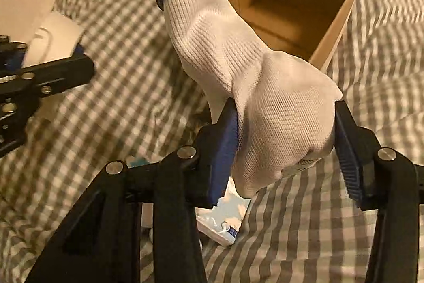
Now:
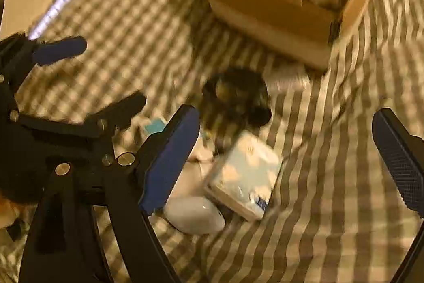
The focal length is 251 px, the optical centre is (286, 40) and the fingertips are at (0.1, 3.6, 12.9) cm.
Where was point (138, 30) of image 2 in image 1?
[123, 71]
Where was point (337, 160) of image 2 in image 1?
[296, 198]
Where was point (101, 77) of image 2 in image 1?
[90, 116]
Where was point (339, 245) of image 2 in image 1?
[291, 268]
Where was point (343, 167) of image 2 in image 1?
[300, 204]
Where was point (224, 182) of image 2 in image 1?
[200, 213]
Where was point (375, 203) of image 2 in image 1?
[323, 237]
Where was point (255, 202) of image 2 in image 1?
[227, 230]
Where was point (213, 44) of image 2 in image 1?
[191, 86]
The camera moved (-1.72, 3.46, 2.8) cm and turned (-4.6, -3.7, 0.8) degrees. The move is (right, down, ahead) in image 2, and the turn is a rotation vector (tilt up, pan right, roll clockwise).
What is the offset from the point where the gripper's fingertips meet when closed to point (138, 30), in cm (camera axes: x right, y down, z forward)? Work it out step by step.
Match in image 1: (123, 71)
Lens distortion: too large to triangulate
Depth by eye ≈ 27.4 cm
Right of the camera ≈ -18.5 cm
Down from the camera ≈ -1.3 cm
From the fingertips = (right, down, depth) - fingertips = (-18.5, -1.3, 27.4) - (0.1, 3.6, 12.9) = (-18.6, -4.9, 14.5) cm
Between the fingers? no
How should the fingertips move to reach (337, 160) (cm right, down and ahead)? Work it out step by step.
Match in image 1: (296, 198)
Lens distortion: too large to triangulate
Depth by eye ≈ 18.7 cm
Right of the camera ≈ 4.2 cm
Down from the camera ≈ 9.9 cm
From the fingertips = (right, down, depth) - fingertips = (4.2, 9.9, 18.7) - (0.1, 3.6, 12.9) = (4.1, 6.3, 5.8) cm
Between the fingers? no
